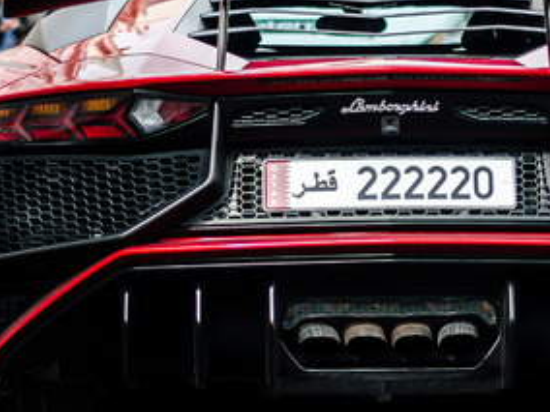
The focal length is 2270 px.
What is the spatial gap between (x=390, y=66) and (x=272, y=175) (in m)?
0.37

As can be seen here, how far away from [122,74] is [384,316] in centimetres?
83

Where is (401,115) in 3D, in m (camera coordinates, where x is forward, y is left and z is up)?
(5.23, -0.29, 0.21)

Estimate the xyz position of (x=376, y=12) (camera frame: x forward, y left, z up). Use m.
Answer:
(5.67, -0.25, 0.48)

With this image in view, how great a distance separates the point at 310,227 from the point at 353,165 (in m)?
0.18

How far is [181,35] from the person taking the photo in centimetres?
561

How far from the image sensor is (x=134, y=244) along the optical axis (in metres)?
5.25

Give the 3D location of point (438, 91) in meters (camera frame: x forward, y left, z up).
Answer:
(5.24, -0.38, 0.26)

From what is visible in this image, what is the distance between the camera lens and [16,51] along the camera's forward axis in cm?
601

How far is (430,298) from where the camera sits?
5307mm

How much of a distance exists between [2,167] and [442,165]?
105cm

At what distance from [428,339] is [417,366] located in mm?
78

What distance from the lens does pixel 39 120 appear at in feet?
17.6

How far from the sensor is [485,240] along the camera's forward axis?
17.0ft

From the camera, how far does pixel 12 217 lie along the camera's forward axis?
5.41m

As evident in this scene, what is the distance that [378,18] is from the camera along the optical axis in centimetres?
563

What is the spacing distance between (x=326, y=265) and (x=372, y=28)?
74cm

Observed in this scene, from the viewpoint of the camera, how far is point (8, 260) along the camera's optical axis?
5357 mm
